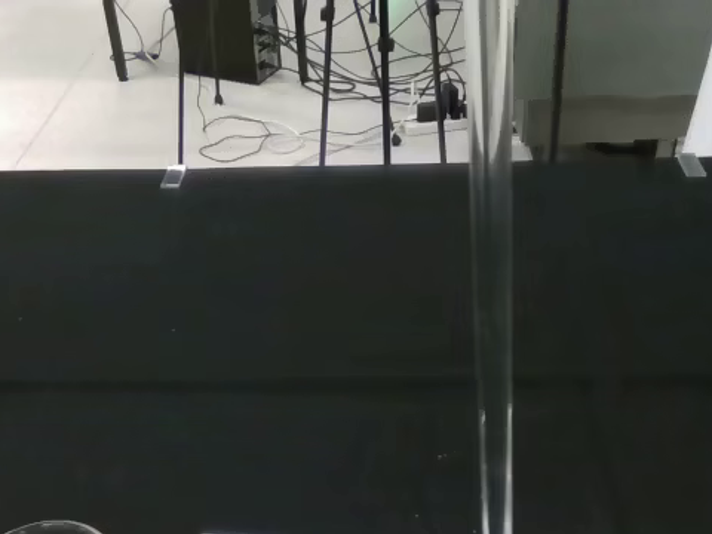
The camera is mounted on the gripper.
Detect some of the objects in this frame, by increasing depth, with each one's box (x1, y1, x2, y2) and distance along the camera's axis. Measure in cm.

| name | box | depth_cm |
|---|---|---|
| black tripod | [549, 0, 570, 163] | 195.8 |
| white power strip | [398, 119, 467, 136] | 255.1 |
| black computer case | [172, 0, 280, 85] | 268.1 |

